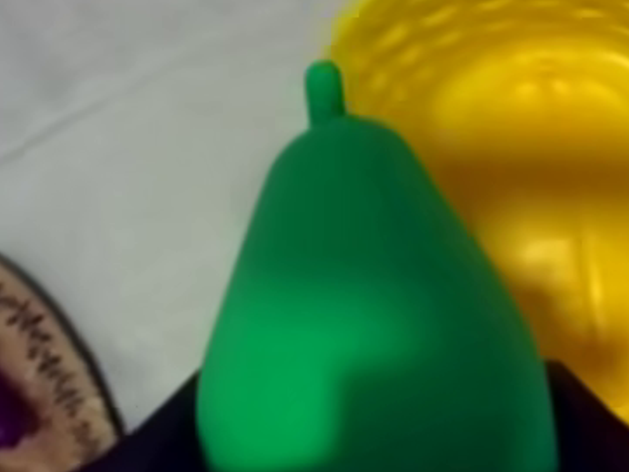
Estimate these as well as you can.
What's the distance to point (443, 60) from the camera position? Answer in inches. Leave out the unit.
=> 11.6
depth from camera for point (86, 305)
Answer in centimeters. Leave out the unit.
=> 35.3
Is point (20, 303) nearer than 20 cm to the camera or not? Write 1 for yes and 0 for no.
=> 0
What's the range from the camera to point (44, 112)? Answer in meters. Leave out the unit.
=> 0.370
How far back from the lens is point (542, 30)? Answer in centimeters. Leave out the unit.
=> 29.2
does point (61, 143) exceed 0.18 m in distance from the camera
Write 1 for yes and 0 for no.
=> 1
